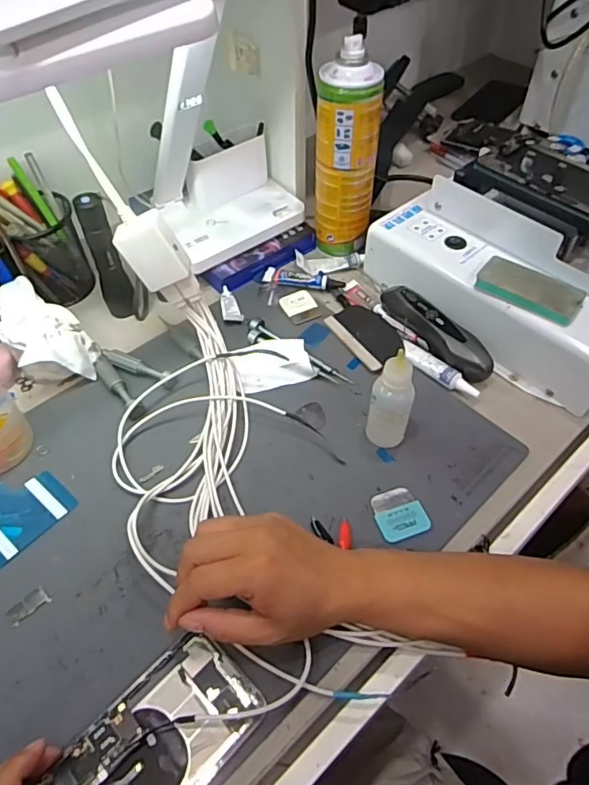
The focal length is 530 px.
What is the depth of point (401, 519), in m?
0.432
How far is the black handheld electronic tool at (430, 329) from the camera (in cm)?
53.8
